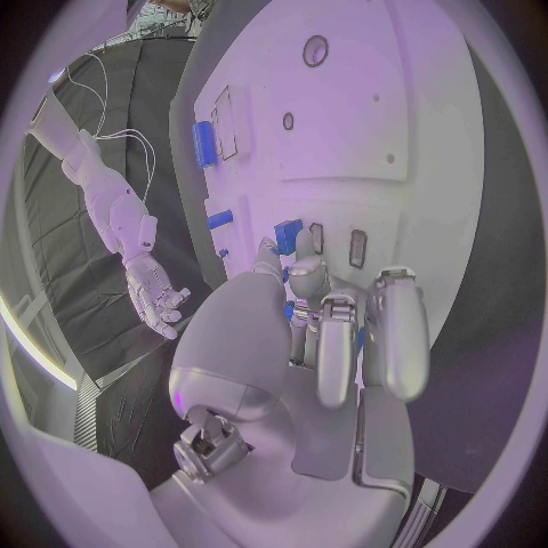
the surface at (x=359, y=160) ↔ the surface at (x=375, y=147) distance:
1.2 cm
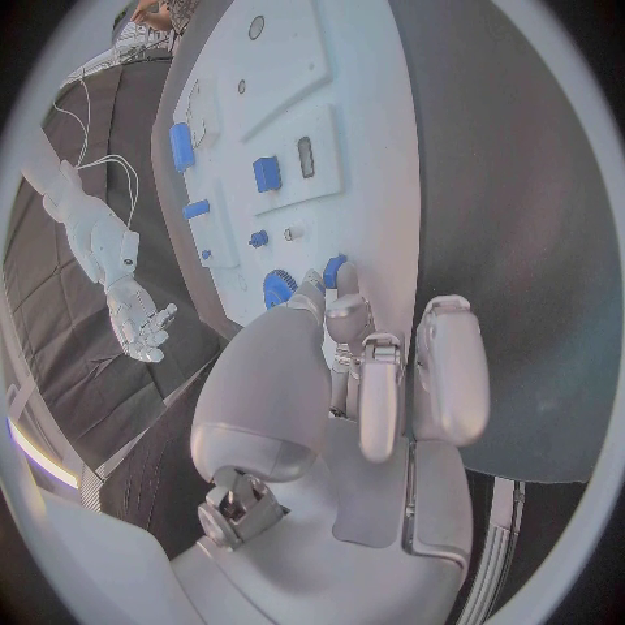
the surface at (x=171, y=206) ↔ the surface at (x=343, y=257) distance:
54.8 cm
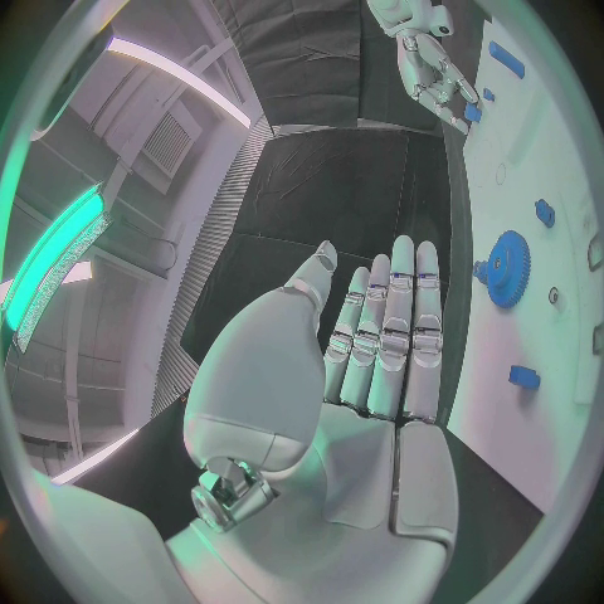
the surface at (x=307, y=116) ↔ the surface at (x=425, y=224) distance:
103.4 cm
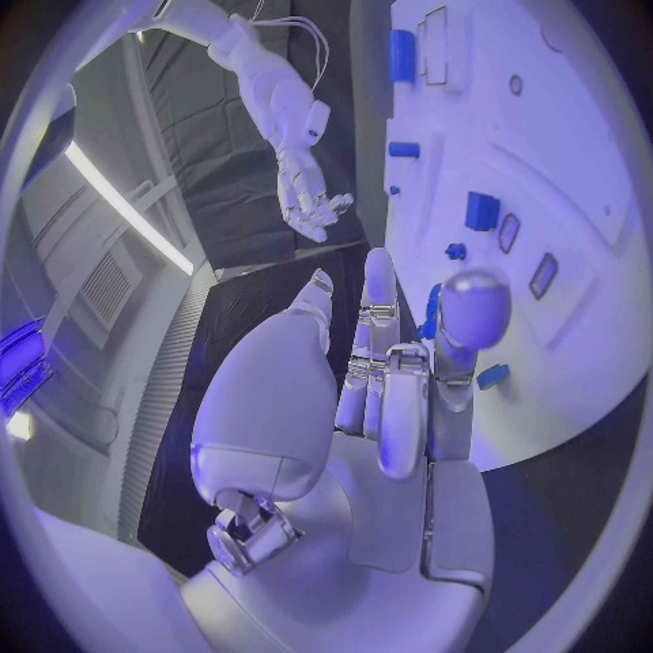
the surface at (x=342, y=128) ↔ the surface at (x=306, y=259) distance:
71.2 cm
